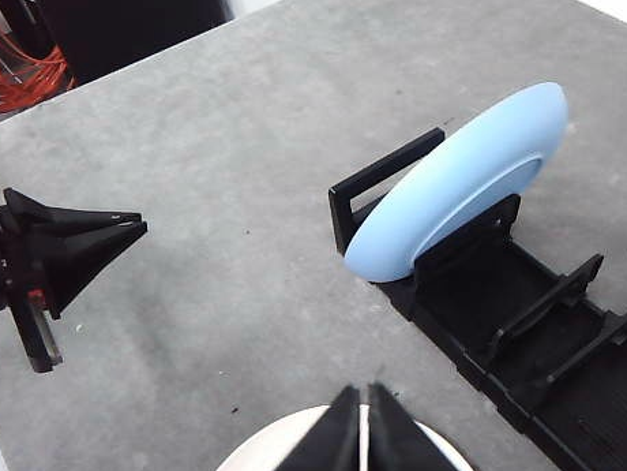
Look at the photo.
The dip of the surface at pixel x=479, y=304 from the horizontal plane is 1 deg.
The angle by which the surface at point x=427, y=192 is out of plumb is 5 deg.
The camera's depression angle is 48 deg.
